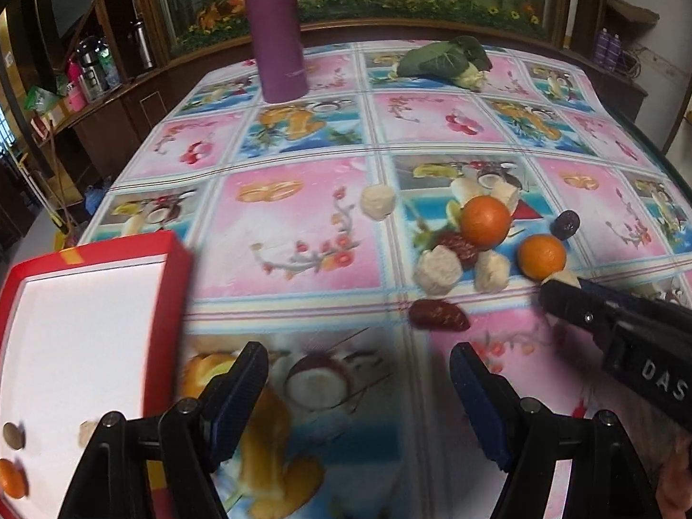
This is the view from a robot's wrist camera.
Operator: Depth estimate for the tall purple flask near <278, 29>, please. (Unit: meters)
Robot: I'd estimate 0.247 meters.
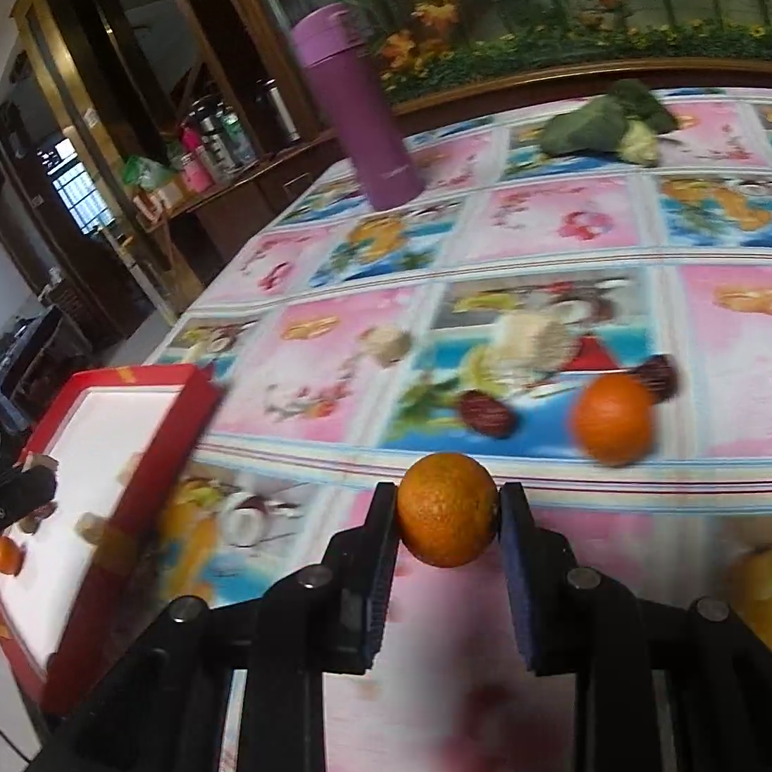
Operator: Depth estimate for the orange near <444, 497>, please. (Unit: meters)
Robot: I'd estimate 0.102 meters.
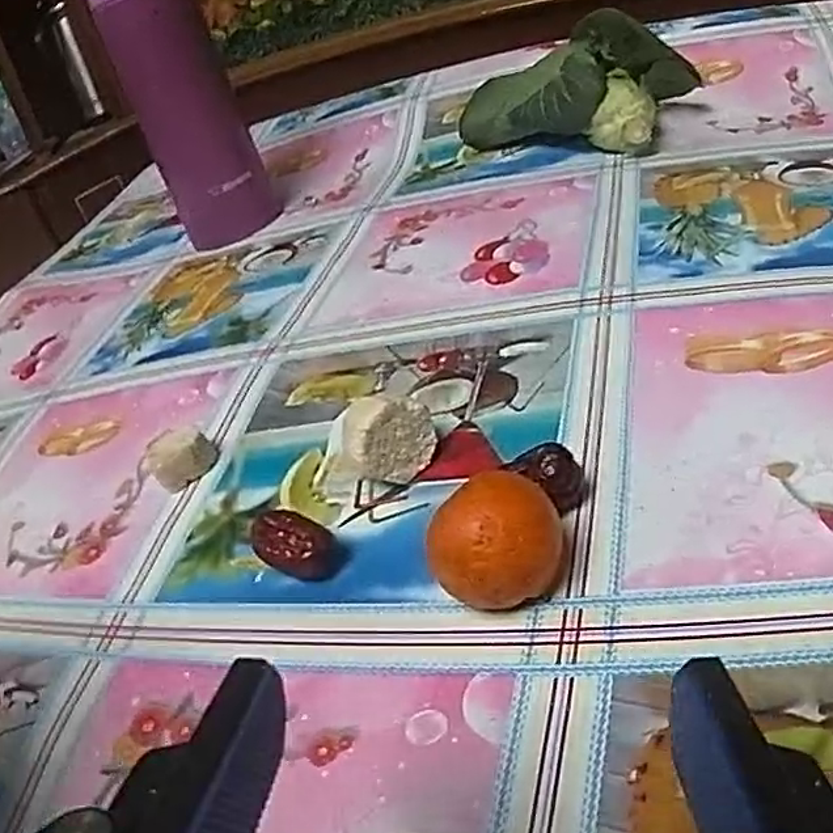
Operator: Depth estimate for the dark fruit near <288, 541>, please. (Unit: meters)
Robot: I'd estimate 0.221 meters.
